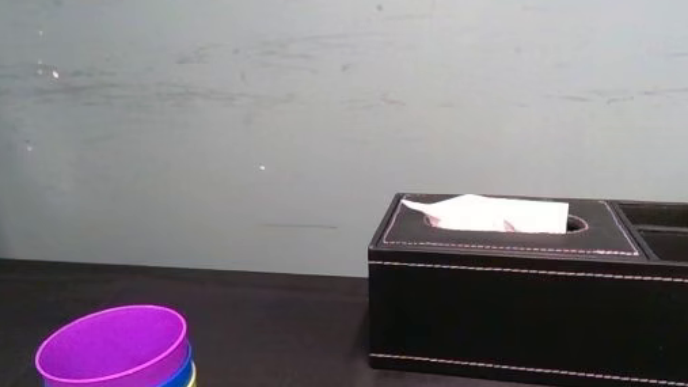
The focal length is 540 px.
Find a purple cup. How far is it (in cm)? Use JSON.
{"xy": [113, 355], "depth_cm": 26.4}
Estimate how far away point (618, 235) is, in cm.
35.2
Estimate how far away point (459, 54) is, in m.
0.66
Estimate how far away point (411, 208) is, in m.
0.41
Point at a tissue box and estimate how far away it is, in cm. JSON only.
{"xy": [643, 300], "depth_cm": 32.2}
